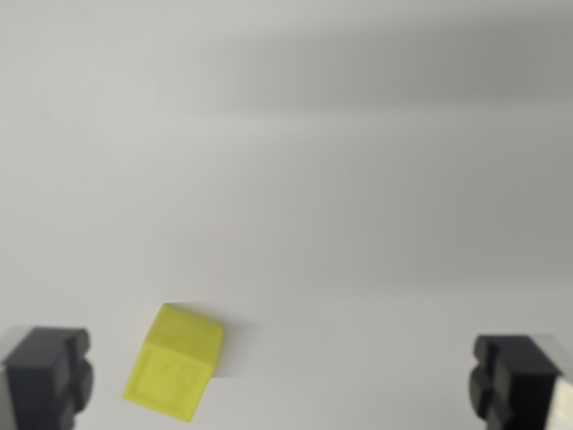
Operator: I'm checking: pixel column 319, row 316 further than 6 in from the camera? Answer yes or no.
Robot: yes
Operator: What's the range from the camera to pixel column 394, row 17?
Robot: approximately 32.9 cm
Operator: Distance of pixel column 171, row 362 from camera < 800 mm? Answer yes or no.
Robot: yes
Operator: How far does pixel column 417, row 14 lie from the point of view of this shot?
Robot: approximately 32.8 cm
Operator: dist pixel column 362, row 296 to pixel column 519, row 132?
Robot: approximately 16.9 cm
